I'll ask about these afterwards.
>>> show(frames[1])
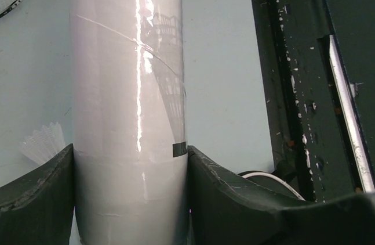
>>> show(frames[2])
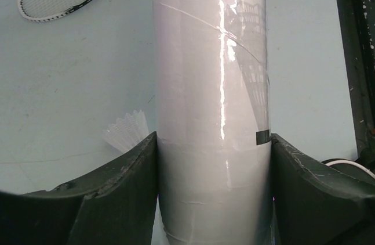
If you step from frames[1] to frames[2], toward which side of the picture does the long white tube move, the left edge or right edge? right edge
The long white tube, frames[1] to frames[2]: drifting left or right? right
